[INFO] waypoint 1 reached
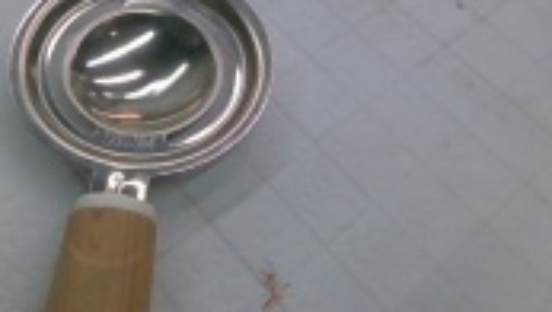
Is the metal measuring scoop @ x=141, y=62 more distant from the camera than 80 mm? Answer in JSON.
{"answer": true}

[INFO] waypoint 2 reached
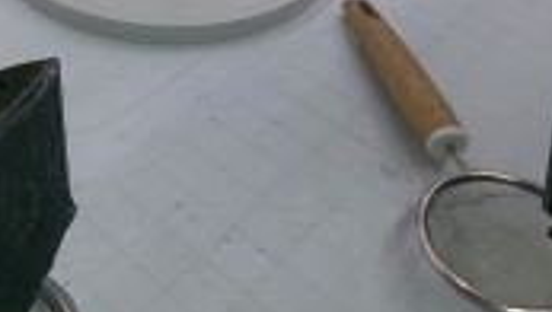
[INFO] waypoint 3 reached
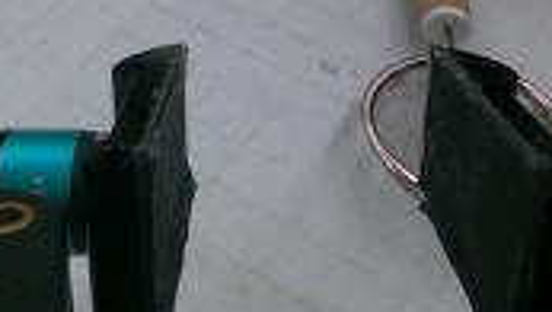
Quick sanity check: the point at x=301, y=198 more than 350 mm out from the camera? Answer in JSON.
{"answer": false}

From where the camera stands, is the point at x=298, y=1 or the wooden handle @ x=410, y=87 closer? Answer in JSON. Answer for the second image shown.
{"answer": "wooden handle @ x=410, y=87"}

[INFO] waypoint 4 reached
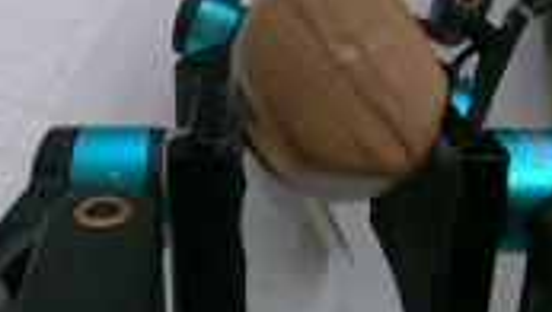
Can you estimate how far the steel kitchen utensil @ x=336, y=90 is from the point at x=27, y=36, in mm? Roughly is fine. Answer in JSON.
{"answer_mm": 213}

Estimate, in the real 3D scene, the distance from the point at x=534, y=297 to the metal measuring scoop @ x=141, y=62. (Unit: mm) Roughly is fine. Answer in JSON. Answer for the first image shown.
{"answer_mm": 123}

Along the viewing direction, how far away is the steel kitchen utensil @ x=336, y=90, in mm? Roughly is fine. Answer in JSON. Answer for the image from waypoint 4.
{"answer_mm": 80}

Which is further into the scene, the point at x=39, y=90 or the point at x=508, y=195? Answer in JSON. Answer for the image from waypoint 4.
{"answer": "point at x=39, y=90"}

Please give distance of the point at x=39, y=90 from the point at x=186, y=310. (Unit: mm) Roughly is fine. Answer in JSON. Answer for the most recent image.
{"answer_mm": 183}

